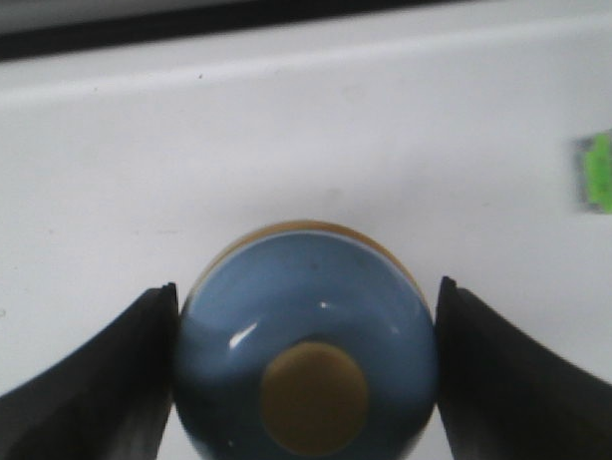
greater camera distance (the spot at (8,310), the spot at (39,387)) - the spot at (8,310)
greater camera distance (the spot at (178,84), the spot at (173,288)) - the spot at (178,84)
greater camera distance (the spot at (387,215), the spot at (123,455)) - the spot at (387,215)
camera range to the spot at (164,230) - 225 mm
